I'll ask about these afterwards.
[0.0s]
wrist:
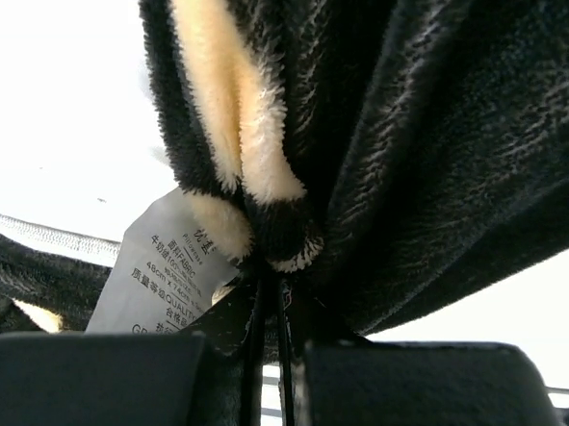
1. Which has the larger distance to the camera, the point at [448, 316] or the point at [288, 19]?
The point at [448, 316]
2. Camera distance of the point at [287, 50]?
100 mm
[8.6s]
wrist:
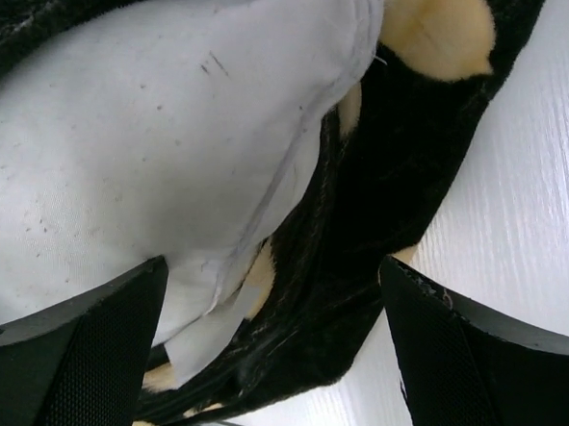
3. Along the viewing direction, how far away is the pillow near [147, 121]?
122 mm
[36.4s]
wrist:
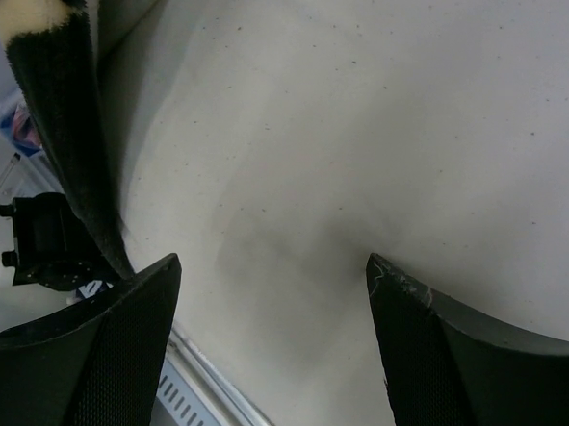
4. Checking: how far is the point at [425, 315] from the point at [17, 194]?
683 mm
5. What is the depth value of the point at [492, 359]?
63 mm
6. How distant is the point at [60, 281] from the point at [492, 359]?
403 mm
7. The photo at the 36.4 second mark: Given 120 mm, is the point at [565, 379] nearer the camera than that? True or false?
True
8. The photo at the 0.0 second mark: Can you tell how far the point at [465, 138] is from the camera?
109 mm
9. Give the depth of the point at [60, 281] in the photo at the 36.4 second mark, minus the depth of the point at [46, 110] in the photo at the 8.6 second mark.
245 mm
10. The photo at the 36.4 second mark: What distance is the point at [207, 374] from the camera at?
406 mm
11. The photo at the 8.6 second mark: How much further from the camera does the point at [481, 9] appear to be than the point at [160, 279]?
38 mm
